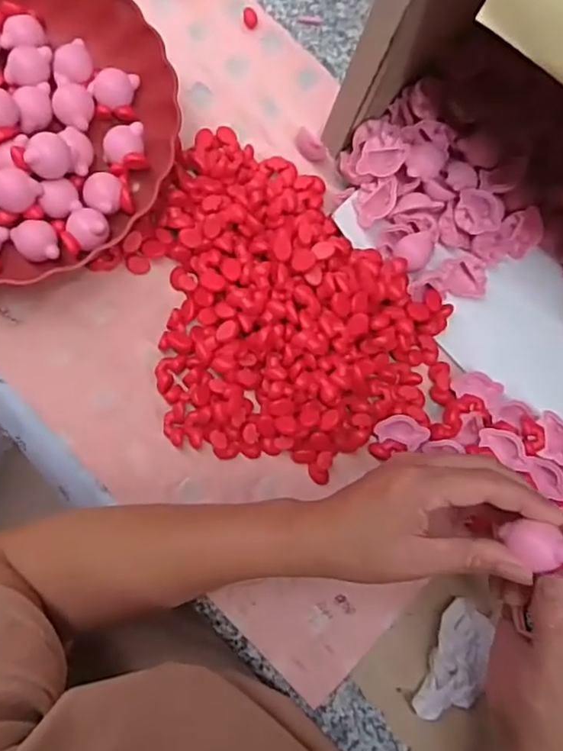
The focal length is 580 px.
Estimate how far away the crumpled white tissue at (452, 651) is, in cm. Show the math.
Endpoints: (472, 601), (430, 720)
Actual span: about 8.8 cm
Span in the image = sqrt((472 - 430)^2 + (720 - 601)^2) = 126 px
Depth = focal length * actual span / span in the image = 580 * 8.8 / 126 = 40.5 cm
